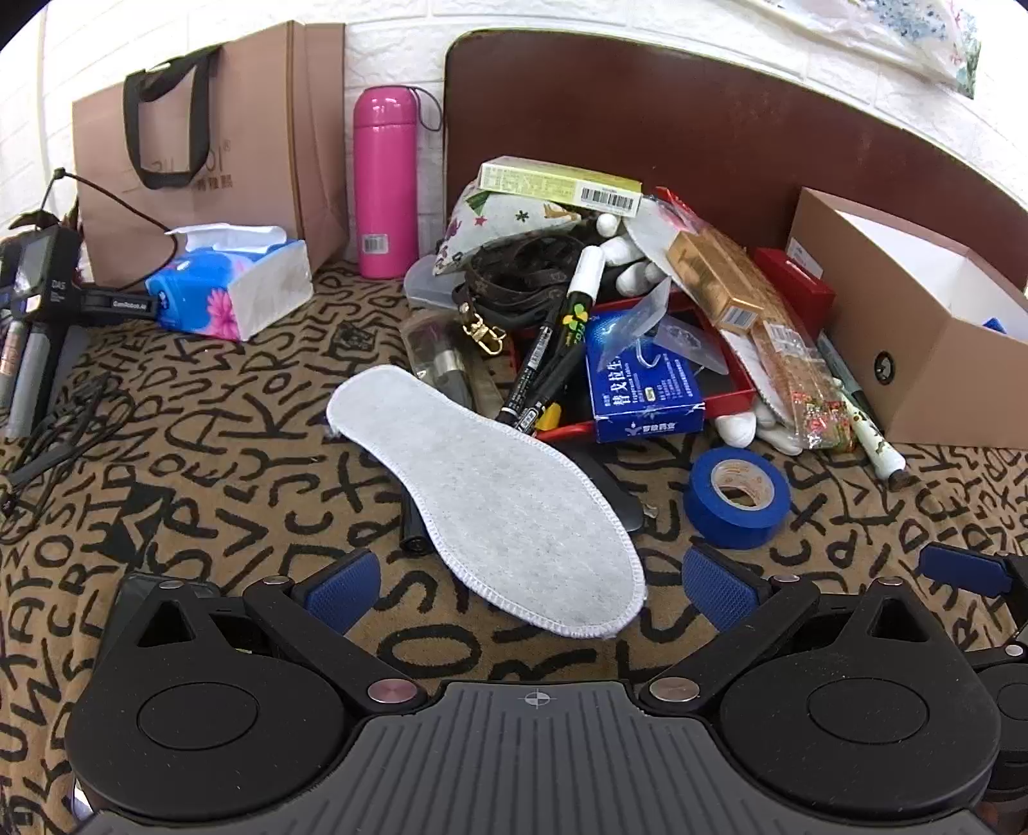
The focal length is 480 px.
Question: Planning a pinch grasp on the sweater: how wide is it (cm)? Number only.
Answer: Not in frame

